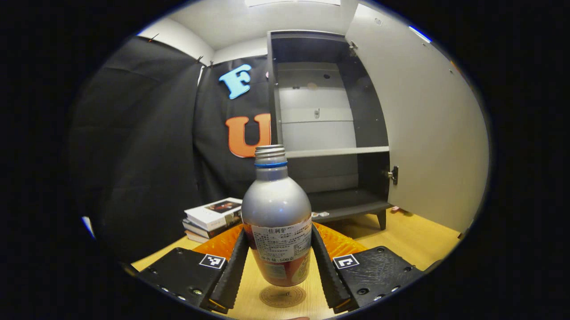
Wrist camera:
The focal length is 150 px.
The bottle near 277,222 lies at roughly 3.6 inches from the camera.
The cabinet near 327,129 lies at roughly 23.9 inches from the camera.
Between pixel 368,257 and pixel 384,225, the one closer to the camera is pixel 368,257.
In camera coordinates, pixel 311,174 has a depth of 23.7 inches.
Of pixel 335,139 and pixel 187,162, the camera is closer to pixel 335,139.
From the look of it, pixel 317,70 is 24.2 inches from the camera.
